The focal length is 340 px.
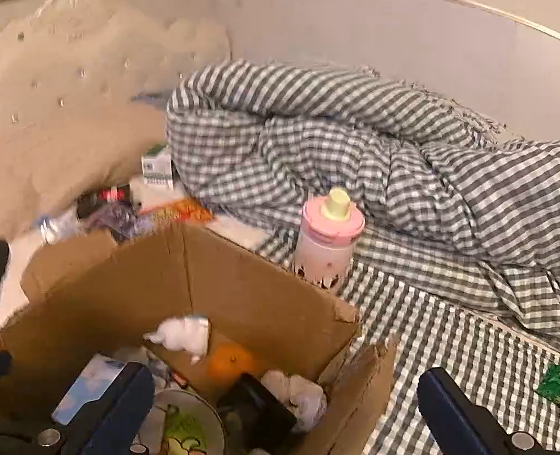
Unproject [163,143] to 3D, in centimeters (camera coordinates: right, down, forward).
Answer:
(-28.1, -20.9, 77.4)

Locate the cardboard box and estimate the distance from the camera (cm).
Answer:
(265, 299), 32.9 cm

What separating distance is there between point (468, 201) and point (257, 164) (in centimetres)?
35.3

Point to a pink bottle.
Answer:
[329, 238]

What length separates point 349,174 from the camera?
518 mm

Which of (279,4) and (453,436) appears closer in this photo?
(453,436)

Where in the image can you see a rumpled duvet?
(453, 172)

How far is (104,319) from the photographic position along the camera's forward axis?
30.3 centimetres

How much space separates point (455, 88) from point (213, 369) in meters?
1.255

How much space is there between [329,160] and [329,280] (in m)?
0.192

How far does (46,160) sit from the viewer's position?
0.625 meters

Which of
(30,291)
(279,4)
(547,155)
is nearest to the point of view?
(30,291)

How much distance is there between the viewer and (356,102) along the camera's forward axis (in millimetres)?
518

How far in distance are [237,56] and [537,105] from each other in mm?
1351

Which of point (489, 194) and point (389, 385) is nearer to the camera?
point (389, 385)

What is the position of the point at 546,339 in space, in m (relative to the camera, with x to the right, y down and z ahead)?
(0.442, 0.168, 0.409)

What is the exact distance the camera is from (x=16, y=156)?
594 mm

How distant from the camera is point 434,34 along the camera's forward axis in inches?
40.77

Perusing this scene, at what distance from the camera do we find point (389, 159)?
20.24 inches

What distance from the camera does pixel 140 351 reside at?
34.5 cm
